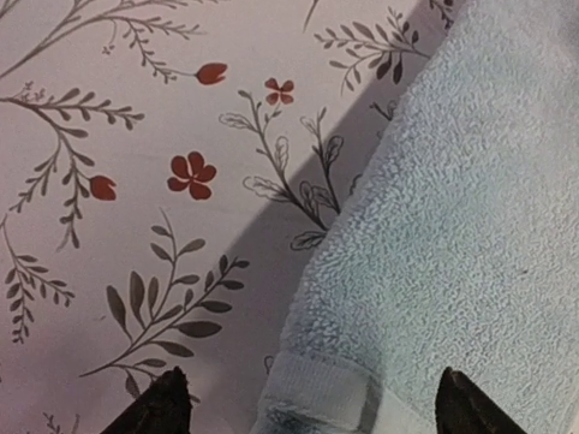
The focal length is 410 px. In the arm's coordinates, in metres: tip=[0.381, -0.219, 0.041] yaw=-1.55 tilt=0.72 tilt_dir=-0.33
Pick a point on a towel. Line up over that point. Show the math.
Towel: pixel (475, 251)
Spot straight below the gripper: (306, 387)
Gap right in the picture: about 0.070 m
Gap up in the picture: about 0.038 m
Picture right, in the arm's axes = (cos(yaw), sin(yaw)) = (cos(-1.55), sin(-1.55)) = (0.021, -1.000)
Picture up, in the arm's axes = (-sin(yaw), cos(yaw)) = (1.000, 0.021)
Move = gap right * picture right + gap up * picture up = 0.070 * (0.021, -1.000) + 0.038 * (1.000, 0.021) = (0.039, -0.069) m
Goal = tip + move = (0.381, -0.219) + (0.039, -0.069) = (0.420, -0.288) m
Length of the move = sqrt(0.039^2 + (-0.069)^2) = 0.079 m
Lined up before moving (within 0.02 m)? 0.079 >= 0.02, so no
